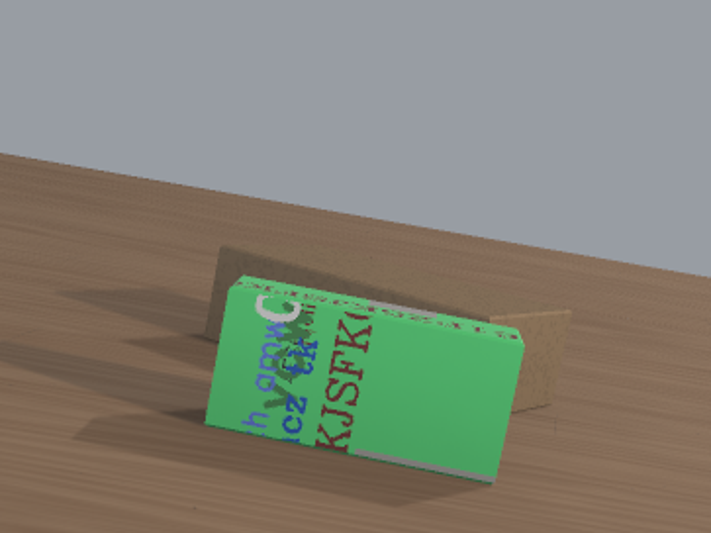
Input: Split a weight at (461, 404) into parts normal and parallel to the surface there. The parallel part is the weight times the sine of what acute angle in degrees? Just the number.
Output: 90
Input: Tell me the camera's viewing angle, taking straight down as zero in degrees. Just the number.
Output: 83
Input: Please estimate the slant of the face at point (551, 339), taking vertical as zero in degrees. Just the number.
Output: 0
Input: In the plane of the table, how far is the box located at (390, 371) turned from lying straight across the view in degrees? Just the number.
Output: 3
